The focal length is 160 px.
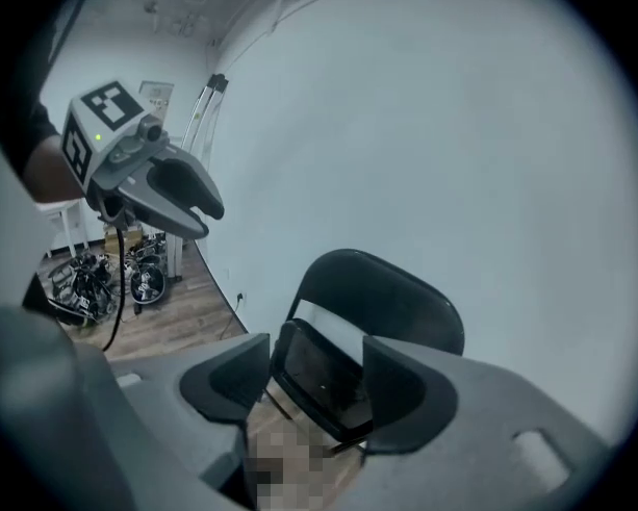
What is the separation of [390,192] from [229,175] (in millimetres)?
996

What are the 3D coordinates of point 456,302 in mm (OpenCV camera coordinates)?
(272, 91, 248)

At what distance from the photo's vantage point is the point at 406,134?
267mm

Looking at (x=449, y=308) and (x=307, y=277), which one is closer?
(x=449, y=308)

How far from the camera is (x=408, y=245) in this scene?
309mm

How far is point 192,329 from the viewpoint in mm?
987

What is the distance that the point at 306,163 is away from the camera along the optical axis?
464mm

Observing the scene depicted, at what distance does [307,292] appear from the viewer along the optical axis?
1.574 ft

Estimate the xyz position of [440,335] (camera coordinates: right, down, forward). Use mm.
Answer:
(238, 155, 244)

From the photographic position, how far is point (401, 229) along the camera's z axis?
0.32 m

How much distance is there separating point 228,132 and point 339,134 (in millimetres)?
1018

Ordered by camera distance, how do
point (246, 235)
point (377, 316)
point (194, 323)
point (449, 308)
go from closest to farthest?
point (449, 308)
point (377, 316)
point (246, 235)
point (194, 323)

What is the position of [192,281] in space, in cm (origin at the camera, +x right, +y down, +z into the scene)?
(-140.0, 28.3, 145.0)

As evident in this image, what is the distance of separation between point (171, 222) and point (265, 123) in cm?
73.9

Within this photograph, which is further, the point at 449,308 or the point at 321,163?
the point at 321,163

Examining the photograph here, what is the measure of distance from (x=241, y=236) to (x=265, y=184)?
1.150 feet

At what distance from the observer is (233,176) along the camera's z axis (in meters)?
0.84

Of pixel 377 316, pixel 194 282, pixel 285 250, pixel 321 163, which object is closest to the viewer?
pixel 377 316

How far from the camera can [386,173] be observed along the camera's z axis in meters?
0.32

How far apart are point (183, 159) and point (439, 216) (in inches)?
16.26

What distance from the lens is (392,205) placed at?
320mm

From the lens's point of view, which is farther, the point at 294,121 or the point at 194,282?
the point at 194,282

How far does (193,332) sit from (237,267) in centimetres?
70.9
